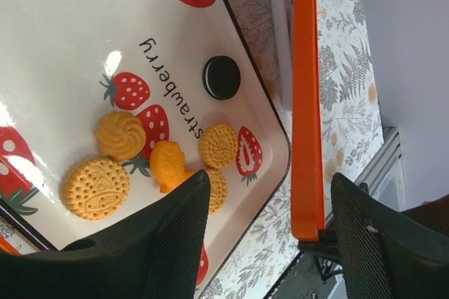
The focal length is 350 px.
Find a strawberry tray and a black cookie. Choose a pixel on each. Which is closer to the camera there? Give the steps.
Strawberry tray: pixel (85, 26), depth ≈ 26.4 cm
Black cookie: pixel (220, 72), depth ≈ 36.1 cm
Comparison: 26.4 < 36.1
Answer: strawberry tray
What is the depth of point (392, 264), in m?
0.074
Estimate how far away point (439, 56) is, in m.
0.687
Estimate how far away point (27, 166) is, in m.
0.236
